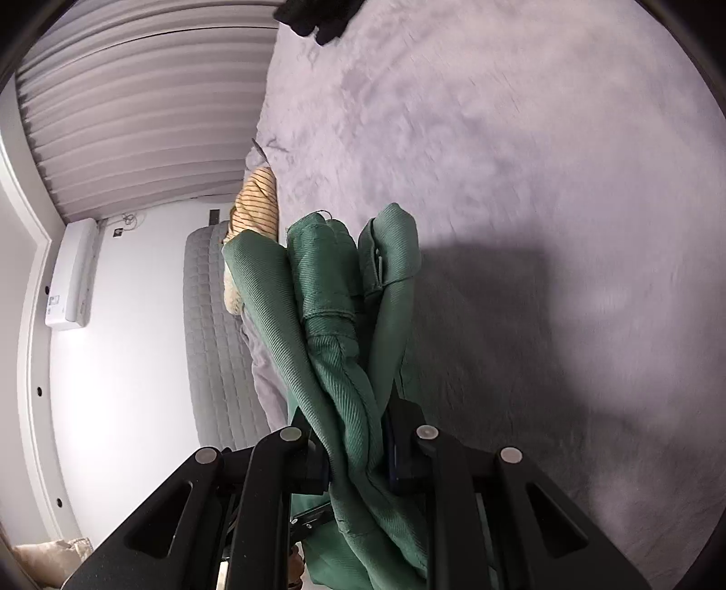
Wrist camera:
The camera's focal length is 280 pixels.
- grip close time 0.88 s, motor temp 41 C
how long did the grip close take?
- The grip close took 0.88 s.
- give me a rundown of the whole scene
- A black two-fingered gripper is holding a bunched-up green garment over a bed with a pale greyish-purple cover. A striped yellowish fabric item lies further back along the bed, near a grey quilted surface. Behind that are a white wall with a white wall-mounted unit and a grey pleated curtain or blind.
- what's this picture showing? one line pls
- A wrist-camera view of a black gripper holding green fabric above a bed in a bedroom-like room.
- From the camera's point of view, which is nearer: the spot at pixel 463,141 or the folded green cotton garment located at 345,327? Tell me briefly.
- The folded green cotton garment located at 345,327 is closer.
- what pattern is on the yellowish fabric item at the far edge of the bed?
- dark stripes
